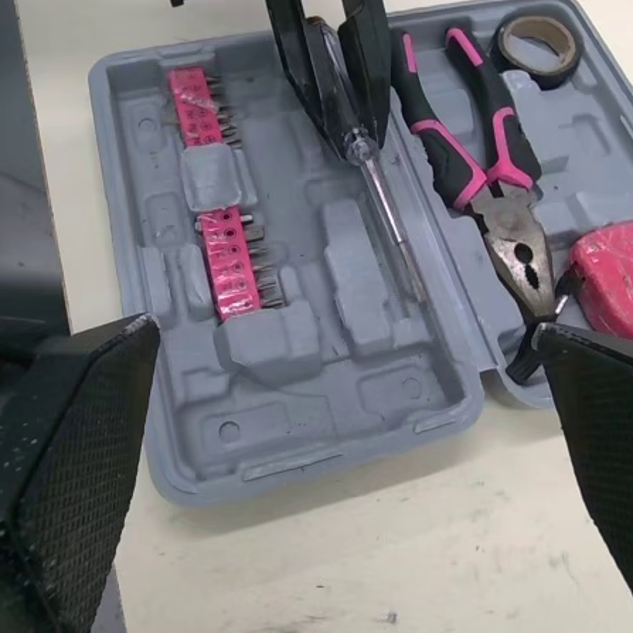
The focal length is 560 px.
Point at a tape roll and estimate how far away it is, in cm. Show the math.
Pixel: (517, 31)
Edges: (498, 31), (577, 65)
Apparent size = √((577 − 498)² + (65 − 31)²) = 86 px
Real size ≈ 4.2 cm
Depth = focal length × real size / apparent size = 560 × 4.2 / 86 = 27.3 cm
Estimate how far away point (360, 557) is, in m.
0.197
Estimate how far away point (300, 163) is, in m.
0.247
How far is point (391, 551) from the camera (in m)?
0.199
